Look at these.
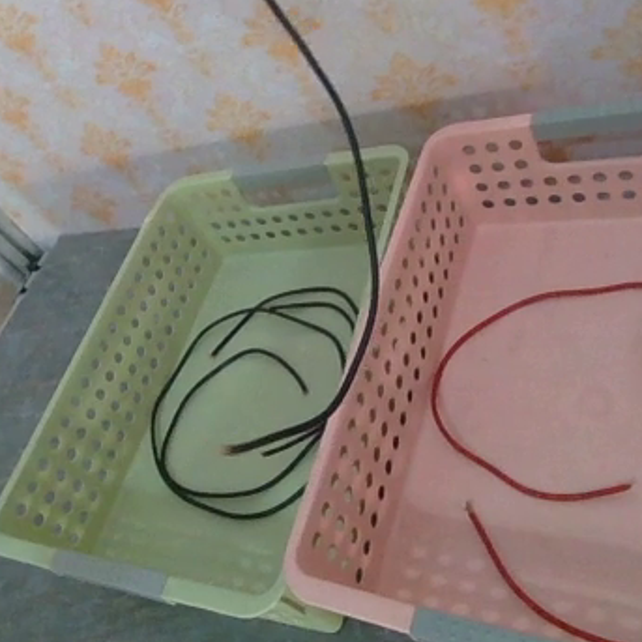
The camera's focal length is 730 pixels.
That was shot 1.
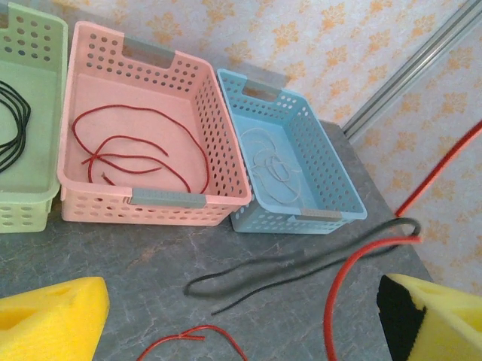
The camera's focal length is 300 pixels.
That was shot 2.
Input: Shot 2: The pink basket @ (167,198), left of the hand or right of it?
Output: left
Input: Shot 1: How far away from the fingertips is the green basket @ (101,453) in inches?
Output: roughly 17.0 inches
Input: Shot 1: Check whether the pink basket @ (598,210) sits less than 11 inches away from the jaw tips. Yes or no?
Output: no
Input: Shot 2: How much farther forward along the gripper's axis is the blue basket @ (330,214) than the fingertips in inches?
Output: roughly 11.2 inches
